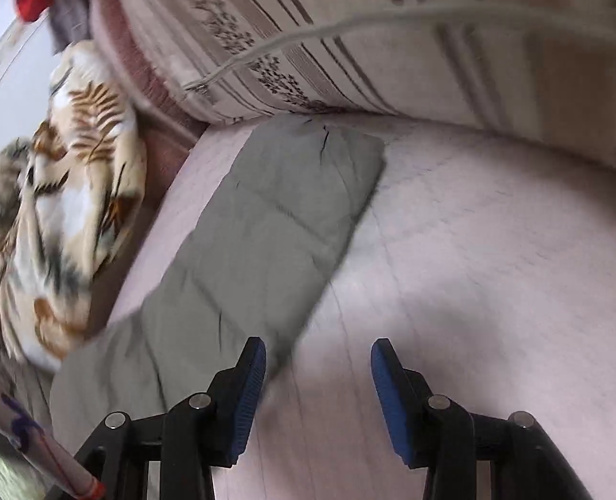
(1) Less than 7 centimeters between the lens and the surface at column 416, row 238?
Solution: no
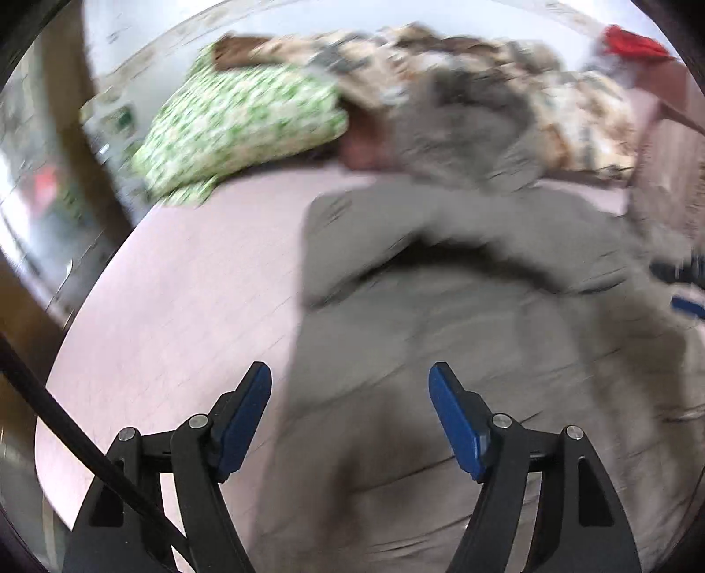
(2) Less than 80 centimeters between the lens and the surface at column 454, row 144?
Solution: yes
